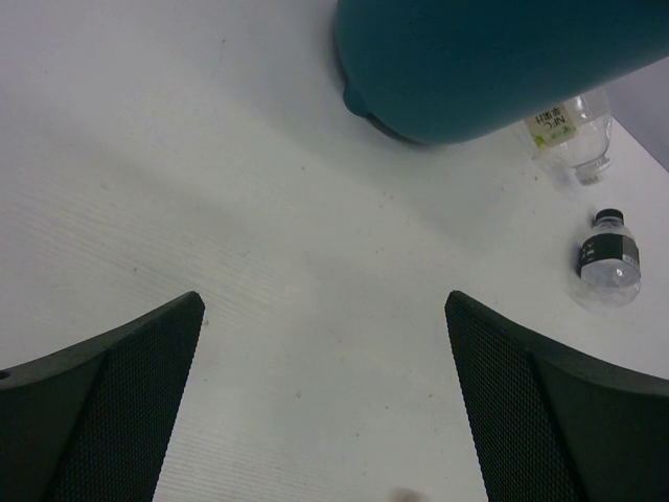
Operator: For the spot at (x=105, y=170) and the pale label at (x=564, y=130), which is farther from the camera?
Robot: the pale label at (x=564, y=130)
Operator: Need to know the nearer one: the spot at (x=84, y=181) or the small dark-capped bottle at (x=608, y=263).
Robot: the spot at (x=84, y=181)
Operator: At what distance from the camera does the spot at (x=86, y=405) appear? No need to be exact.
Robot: 9 cm
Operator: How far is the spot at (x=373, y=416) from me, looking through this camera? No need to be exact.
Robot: 35 cm
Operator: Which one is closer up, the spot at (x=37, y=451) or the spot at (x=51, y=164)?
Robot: the spot at (x=37, y=451)
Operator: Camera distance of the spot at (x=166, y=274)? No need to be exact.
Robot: 29 cm
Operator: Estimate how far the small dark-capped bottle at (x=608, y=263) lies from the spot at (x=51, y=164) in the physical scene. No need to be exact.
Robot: 56 cm
